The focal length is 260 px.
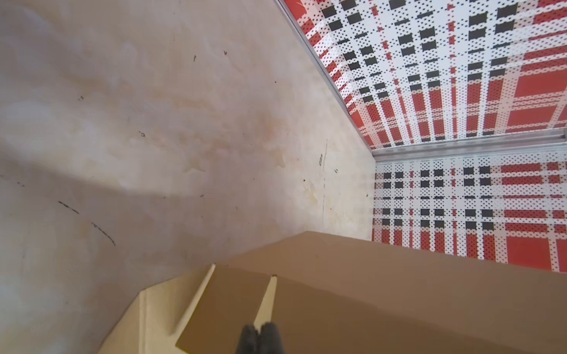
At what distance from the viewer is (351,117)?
2.388ft

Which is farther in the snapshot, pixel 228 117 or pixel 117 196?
pixel 228 117

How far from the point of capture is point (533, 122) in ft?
2.207

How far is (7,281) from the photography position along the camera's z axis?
13.0cm

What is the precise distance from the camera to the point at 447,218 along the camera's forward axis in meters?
0.764

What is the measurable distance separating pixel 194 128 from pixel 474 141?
79.2 cm

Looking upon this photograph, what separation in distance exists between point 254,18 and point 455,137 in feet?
2.212

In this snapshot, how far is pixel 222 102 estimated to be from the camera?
0.286 m

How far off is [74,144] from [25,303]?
9.5cm

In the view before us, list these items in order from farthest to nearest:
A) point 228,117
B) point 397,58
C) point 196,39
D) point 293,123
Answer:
point 397,58 → point 293,123 → point 228,117 → point 196,39

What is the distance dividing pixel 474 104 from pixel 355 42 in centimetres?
32.4

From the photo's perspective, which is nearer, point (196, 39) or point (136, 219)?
point (136, 219)

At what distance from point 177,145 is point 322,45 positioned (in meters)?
0.413

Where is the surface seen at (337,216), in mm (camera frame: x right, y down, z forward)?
(110, 78, 561)

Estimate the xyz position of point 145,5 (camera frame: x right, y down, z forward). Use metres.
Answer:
(-0.116, -0.134, 0.214)

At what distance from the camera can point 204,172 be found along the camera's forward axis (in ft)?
0.849

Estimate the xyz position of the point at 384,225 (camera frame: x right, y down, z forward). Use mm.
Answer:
(307, 144, 837)

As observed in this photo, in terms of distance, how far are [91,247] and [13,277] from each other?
0.137ft

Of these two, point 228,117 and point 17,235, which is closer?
point 17,235

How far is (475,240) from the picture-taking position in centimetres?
71.9

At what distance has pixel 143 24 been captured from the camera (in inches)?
8.33

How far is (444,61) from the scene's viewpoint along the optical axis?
54.9cm

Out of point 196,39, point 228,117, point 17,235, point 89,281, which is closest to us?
point 17,235
